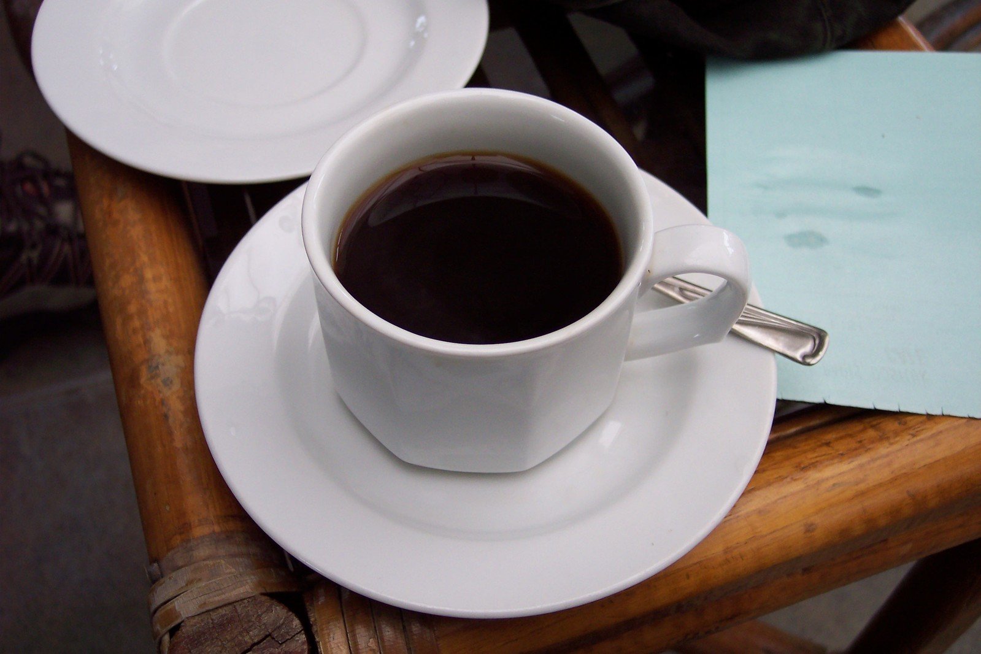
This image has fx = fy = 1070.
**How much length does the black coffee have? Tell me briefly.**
Probably 71mm.

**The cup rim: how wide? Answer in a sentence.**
It's about 76mm across.

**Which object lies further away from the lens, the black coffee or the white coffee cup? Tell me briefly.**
The black coffee, I'd say.

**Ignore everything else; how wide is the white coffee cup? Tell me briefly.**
About 87mm across.

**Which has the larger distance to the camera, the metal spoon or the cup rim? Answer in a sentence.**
The metal spoon is more distant.

